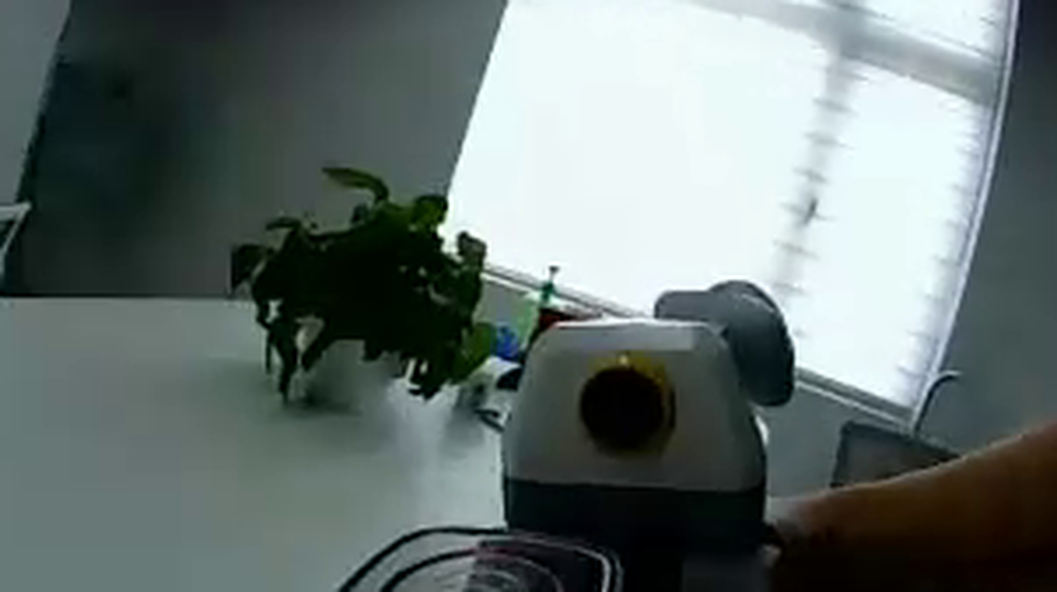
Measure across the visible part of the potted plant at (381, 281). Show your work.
Physical span ~ 36.8 cm
Opposite edges: (232, 281), (481, 281)
Span in the image = 481 - 232 = 249 px
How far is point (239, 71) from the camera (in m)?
2.927
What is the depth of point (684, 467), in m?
0.197
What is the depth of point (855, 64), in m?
2.111
